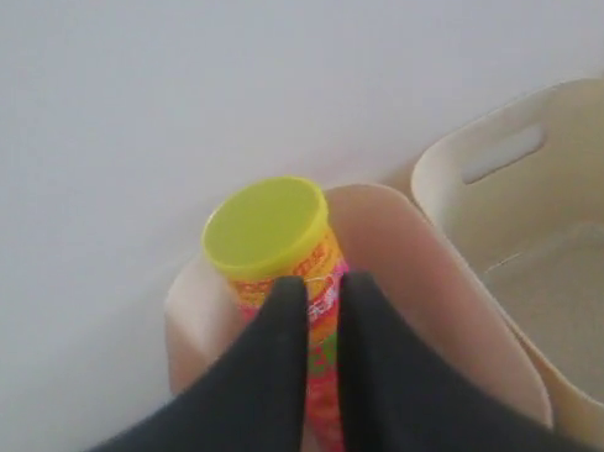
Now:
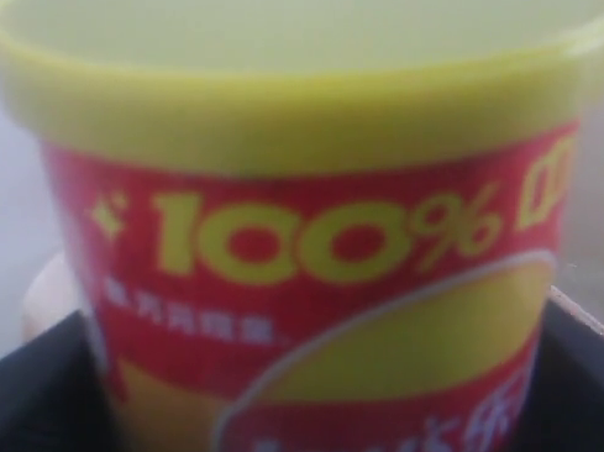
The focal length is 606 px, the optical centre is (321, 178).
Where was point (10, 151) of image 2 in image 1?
[144, 208]
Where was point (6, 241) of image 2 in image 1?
[151, 258]
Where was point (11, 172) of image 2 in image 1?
[147, 220]
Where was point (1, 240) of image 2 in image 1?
[148, 258]
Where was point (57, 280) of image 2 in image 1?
[182, 283]
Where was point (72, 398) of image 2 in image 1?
on the gripper
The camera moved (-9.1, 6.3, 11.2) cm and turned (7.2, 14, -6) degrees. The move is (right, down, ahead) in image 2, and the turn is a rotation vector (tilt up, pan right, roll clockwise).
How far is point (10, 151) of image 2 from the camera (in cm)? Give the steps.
Match in image 1: (144, 208)
Lens distortion: small
Corrected for the turn = (144, 208) rotated by (-7.2, -14, 6) degrees = (-43, 264)
Disparity in y = 264 - 151 = 113 px
Pixels from centre = 264 - 178 = 86 px
Depth = (focal length · move down - pixels from centre · move ahead) / disparity = (606 · 6.3 - 86 · 11.2) / 113 = (3817.8 - 963.2) / 113 = 2854.6 / 113 = 25.3 cm
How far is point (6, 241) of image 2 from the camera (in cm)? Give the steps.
Match in image 1: (151, 258)
Lens distortion: small
Corrected for the turn = (151, 258) rotated by (-7.2, -14, 6) degrees = (-44, 322)
Disparity in y = 322 - 241 = 81 px
Pixels from centre = 322 - 178 = 144 px
Depth = (focal length · move down - pixels from centre · move ahead) / disparity = (606 · 6.3 - 144 · 11.2) / 81 = (3817.8 - 1612.8) / 81 = 2205 / 81 = 27.2 cm
